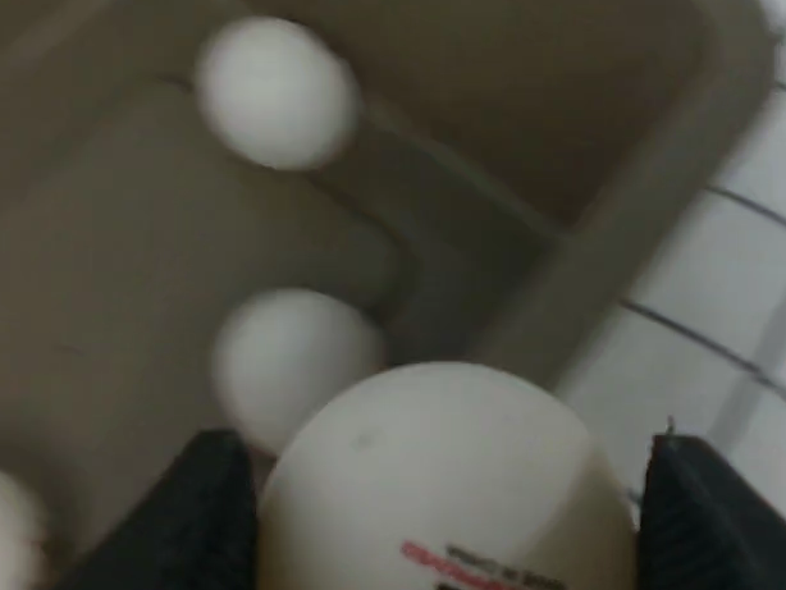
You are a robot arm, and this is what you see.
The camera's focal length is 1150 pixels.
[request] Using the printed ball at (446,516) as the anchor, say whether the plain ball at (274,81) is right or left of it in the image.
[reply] left
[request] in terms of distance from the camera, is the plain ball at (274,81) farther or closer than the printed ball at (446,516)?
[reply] farther
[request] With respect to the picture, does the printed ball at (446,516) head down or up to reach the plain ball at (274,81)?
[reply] up
